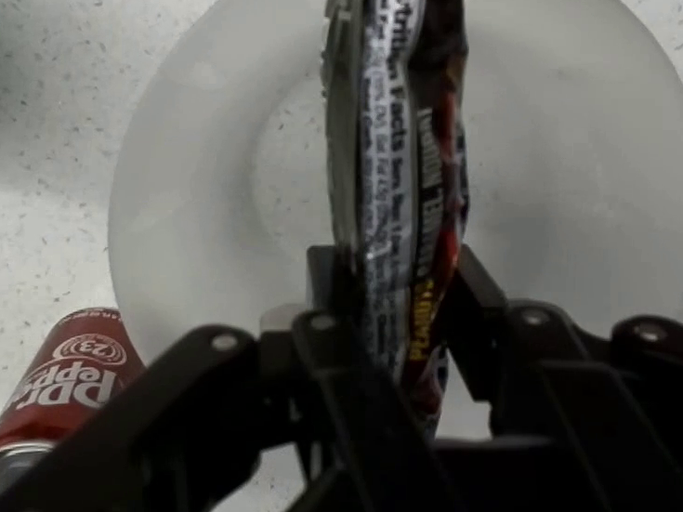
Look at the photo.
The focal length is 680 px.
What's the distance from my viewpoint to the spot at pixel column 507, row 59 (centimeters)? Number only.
26.4
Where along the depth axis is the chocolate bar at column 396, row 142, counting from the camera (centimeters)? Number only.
12.9
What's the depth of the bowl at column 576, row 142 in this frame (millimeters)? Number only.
269
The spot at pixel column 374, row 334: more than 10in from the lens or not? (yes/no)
No.
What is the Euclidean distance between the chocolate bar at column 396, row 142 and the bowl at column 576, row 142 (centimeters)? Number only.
16.2
